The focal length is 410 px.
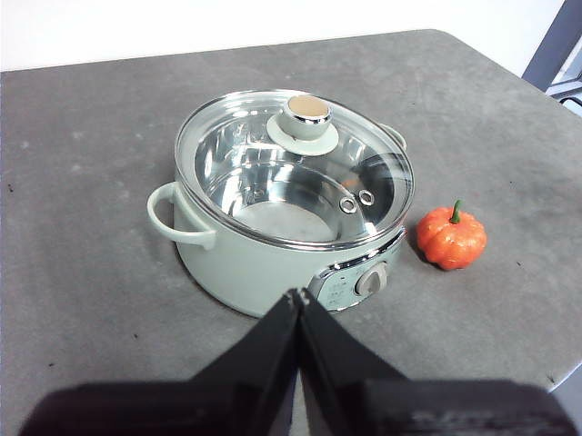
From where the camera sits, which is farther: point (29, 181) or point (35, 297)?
point (29, 181)

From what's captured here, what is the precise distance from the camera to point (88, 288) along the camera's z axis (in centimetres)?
43.0

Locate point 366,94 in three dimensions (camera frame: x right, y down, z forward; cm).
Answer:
(13.4, -24.4, 81.3)

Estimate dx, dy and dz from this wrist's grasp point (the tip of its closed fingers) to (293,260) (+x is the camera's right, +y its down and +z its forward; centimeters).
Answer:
(-0.4, 0.8, 21.4)

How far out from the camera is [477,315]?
48.6cm

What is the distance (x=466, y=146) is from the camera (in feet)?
2.42

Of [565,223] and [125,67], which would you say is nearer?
[565,223]

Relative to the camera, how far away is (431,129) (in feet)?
2.50

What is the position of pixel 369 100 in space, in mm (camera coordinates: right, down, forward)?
(139, -229, 800)

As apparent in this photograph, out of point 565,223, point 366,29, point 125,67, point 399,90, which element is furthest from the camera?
point 366,29

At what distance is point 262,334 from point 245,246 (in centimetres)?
25.1

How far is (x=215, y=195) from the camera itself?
46.6 centimetres

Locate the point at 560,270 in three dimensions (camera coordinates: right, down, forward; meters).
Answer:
(0.355, 0.070, 0.561)

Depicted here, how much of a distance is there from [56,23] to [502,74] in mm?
939

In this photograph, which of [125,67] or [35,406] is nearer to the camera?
[35,406]

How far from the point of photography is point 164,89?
0.71 meters

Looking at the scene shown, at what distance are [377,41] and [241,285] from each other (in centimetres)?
84.7

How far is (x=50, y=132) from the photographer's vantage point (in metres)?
0.59

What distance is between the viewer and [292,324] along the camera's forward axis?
4.27 inches

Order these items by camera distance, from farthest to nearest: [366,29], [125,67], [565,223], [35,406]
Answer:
[366,29] → [125,67] → [565,223] → [35,406]

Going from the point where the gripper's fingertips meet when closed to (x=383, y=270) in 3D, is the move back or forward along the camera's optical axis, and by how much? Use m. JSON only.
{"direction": "forward", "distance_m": 0.250}

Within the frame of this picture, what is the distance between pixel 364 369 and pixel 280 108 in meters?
0.43

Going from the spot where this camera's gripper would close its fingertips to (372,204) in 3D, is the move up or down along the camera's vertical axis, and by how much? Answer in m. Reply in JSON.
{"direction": "up", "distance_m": 0.042}

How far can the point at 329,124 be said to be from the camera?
383 millimetres

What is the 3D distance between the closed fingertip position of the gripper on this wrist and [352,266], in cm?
23.6

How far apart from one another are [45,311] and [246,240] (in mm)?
226

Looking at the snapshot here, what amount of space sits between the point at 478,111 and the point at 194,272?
68.7 cm
